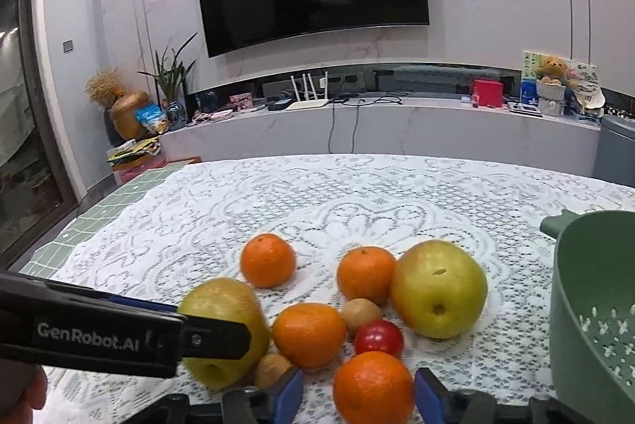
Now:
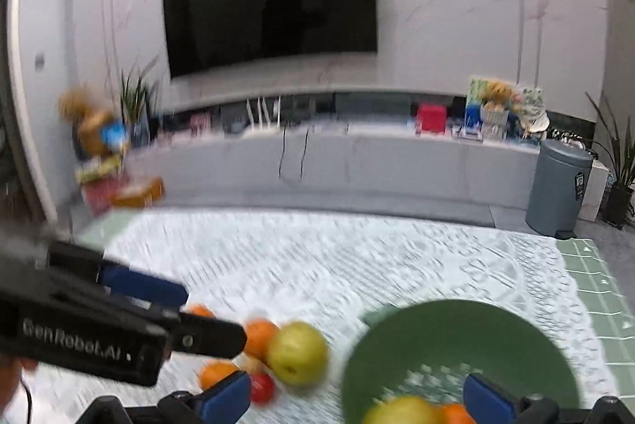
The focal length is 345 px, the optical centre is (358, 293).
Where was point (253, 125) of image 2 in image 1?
[298, 102]
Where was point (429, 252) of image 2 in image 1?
[544, 194]
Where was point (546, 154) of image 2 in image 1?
[608, 129]
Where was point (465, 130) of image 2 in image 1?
[522, 105]
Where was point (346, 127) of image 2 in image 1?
[399, 101]
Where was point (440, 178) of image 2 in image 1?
[500, 153]
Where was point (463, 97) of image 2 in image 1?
[518, 73]
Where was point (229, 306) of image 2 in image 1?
[307, 241]
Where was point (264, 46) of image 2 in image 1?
[308, 18]
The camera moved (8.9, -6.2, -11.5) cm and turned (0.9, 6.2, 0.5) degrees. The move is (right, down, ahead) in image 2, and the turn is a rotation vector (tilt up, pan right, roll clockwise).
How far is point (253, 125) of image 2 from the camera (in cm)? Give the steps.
Match in image 1: (298, 102)
Lens distortion: too large to triangulate
Depth by eye ≈ 169.4 cm
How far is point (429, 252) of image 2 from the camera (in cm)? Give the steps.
Match in image 1: (544, 194)
Lens distortion: too large to triangulate
Depth by eye ≈ 52.9 cm
